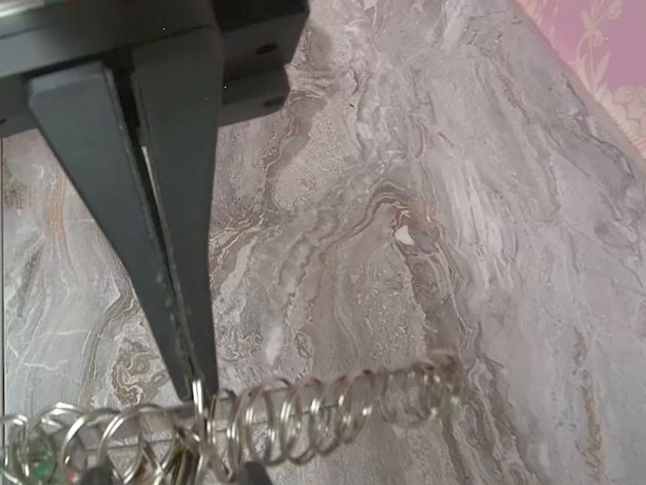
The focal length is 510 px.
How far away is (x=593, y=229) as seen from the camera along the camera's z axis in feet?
2.080

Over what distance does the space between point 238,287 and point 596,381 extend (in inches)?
12.44

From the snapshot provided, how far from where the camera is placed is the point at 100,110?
0.102 m

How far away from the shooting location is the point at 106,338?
1.329 feet

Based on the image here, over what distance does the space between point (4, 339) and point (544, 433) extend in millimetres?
449

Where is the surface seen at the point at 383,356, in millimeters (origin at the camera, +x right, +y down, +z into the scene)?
(44, 91, 483)

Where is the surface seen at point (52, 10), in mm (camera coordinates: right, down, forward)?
(-58, -47, 97)

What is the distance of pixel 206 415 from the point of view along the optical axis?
12.6cm

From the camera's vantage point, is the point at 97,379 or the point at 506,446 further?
the point at 506,446

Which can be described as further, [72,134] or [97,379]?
[97,379]

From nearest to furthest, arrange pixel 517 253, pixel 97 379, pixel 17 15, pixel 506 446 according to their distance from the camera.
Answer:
1. pixel 17 15
2. pixel 97 379
3. pixel 506 446
4. pixel 517 253

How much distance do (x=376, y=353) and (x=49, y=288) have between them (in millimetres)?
291

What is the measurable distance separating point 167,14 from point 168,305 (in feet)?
0.204

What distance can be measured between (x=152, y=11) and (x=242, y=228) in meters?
0.400

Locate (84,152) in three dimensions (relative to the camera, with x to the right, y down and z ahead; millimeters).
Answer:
(-52, -19, 103)

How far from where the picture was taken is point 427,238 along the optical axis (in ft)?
1.843

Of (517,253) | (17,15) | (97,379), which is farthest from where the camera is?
(517,253)

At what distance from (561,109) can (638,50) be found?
4.02 inches

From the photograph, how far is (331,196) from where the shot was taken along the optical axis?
0.551 m

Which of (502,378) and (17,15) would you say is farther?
(502,378)

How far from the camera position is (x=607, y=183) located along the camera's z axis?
2.214 feet

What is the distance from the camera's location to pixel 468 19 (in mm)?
773

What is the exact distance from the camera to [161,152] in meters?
0.108
